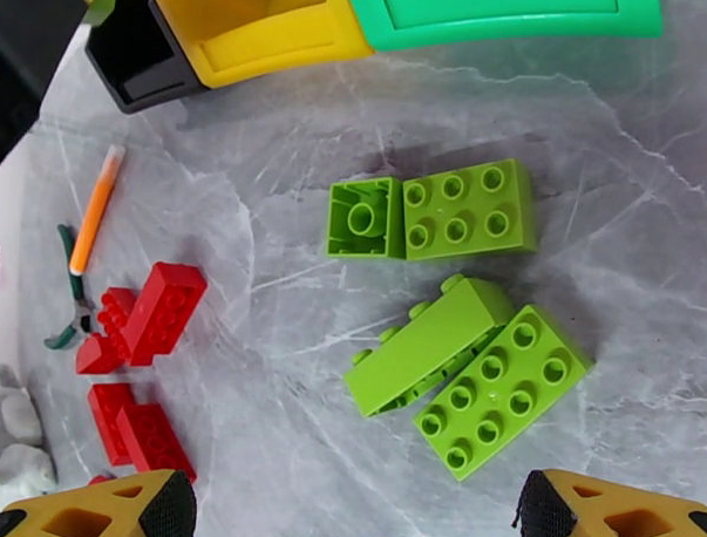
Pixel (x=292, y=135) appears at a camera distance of 26.2 cm.
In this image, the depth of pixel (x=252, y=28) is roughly 22.2 cm.
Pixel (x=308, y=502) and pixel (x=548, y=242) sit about 17.3 cm from each other.
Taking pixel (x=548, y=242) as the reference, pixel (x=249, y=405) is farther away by 9.1 cm.
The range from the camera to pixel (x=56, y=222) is 50.2 cm.
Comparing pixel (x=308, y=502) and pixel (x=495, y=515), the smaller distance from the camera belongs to pixel (x=495, y=515).
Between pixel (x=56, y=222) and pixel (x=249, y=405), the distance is 39.6 cm.
